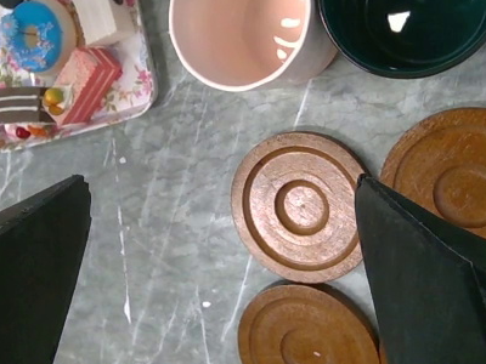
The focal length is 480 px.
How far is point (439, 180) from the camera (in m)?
0.301
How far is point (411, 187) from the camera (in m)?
0.307
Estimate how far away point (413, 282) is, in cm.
9.8
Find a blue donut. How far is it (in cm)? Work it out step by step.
Position in the image: (39, 32)
Endpoints: (17, 7), (64, 63)
Apparent span = √((64 − 17)² + (63 − 7)²) = 73 px
Real span ≈ 6.5 cm
Distance from the camera = focal length × real span ÷ apparent span = 480 × 6.5 ÷ 73 = 42.7 cm
